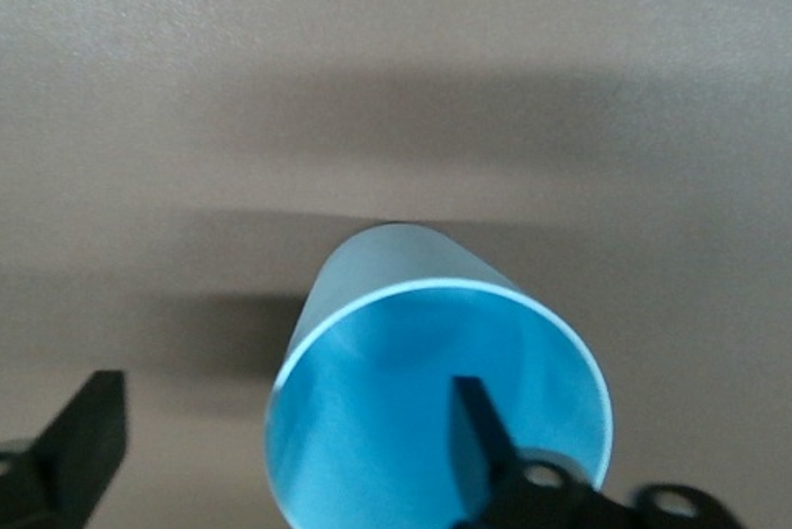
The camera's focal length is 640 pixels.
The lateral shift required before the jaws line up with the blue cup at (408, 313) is 3.8 centimetres right.
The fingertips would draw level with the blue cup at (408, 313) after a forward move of 5.4 centimetres.
